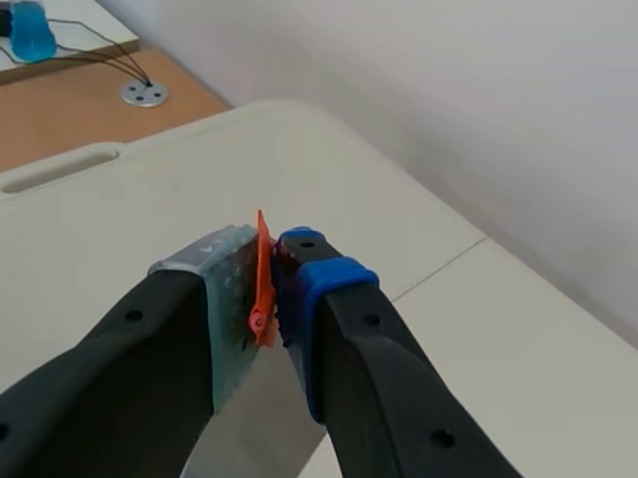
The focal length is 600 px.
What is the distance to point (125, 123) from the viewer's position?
908mm

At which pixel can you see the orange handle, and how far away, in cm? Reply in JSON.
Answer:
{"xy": [260, 273], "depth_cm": 12.4}

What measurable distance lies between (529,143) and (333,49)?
290mm

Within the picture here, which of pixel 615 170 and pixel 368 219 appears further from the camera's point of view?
pixel 615 170

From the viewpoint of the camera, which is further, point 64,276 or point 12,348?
point 64,276

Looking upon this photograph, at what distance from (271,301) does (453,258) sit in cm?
40.4

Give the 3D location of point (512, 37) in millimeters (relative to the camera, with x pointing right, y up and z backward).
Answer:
(193, 202, -586)

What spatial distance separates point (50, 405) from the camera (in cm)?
6.8

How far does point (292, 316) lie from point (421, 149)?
0.648 metres

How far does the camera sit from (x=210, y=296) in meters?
0.104

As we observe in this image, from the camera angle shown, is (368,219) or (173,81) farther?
(173,81)

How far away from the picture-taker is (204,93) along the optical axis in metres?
0.996

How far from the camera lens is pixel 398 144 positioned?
75.7 cm

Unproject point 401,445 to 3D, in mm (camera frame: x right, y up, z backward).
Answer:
(9, -22, -64)

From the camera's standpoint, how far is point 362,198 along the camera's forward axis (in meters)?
0.545

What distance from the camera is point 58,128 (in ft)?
2.872

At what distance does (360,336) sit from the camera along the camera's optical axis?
0.285 feet

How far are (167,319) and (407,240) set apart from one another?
437 millimetres
